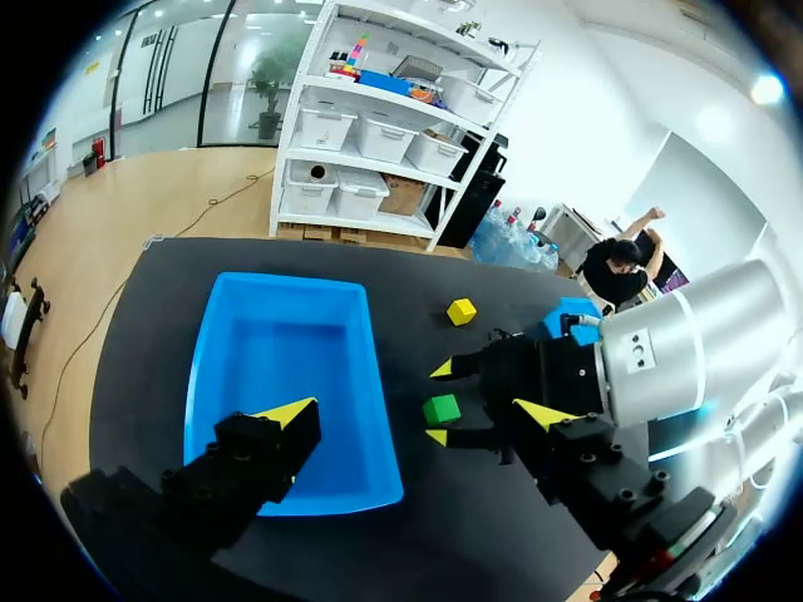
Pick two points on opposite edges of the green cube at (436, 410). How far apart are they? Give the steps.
Actual size ≈ 3.9 cm
Opposite edges: (424, 414), (457, 405)
Size in the image = √((457 − 424)² + (414 − 405)²) = 34 px
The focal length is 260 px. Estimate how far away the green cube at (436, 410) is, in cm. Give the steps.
Distance from the camera = focal length × actual size ÷ size in the image = 260 × 3.9 ÷ 34 = 29.8 cm
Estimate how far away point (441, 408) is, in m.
0.283
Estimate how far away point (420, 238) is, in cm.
201.3
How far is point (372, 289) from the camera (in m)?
0.399
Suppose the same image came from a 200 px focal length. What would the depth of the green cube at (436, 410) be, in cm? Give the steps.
Distance from the camera = focal length × actual size ÷ size in the image = 200 × 3.9 ÷ 34 = 22.9 cm
